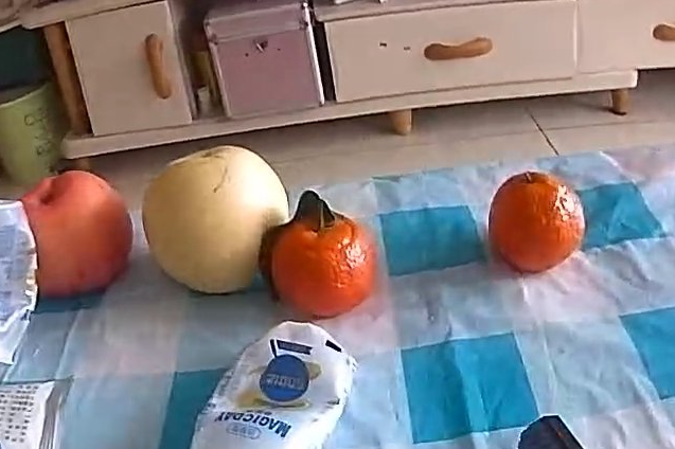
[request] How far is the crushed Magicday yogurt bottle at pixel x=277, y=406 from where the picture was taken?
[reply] About 26 cm
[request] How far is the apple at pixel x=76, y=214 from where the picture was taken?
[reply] About 36 cm
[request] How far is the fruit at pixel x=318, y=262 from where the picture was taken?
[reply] About 31 cm
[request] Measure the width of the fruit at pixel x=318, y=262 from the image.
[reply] About 6 cm
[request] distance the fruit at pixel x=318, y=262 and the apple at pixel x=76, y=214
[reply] About 14 cm
